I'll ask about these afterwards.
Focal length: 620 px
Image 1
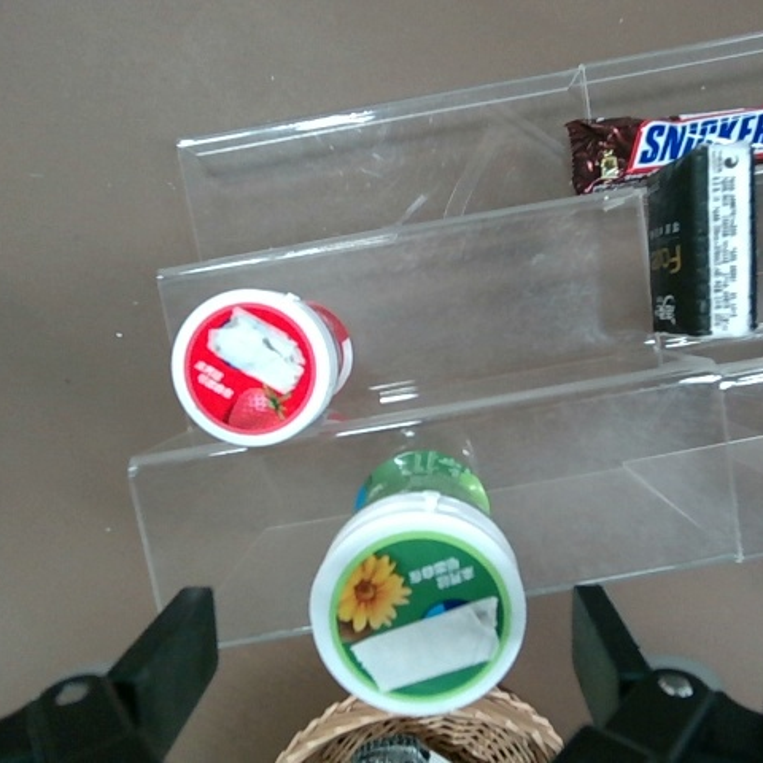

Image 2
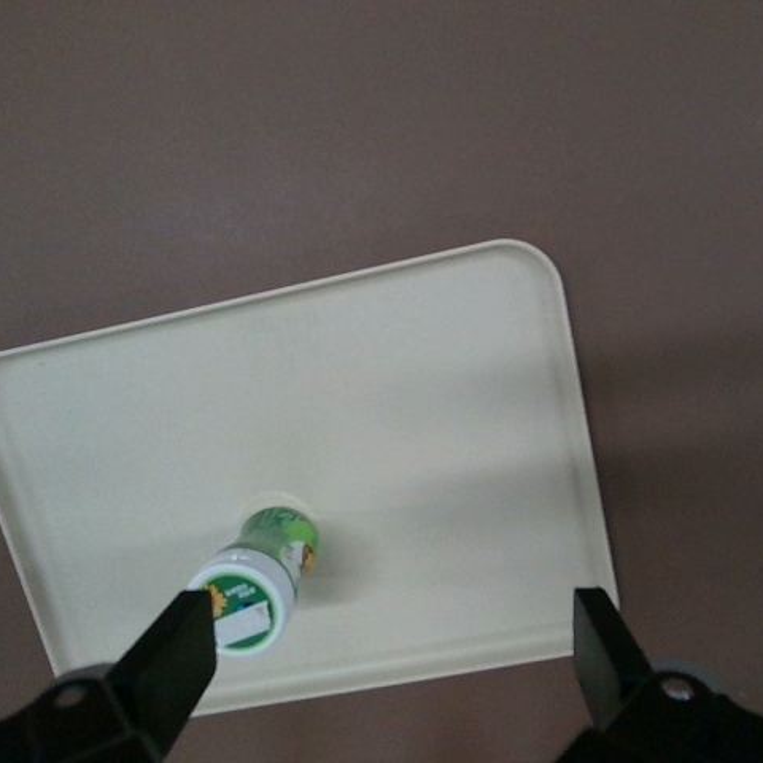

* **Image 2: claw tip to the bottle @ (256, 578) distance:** 7.5 inches.
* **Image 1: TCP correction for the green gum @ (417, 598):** Right by 0.2 inches, down by 0.0 inches.
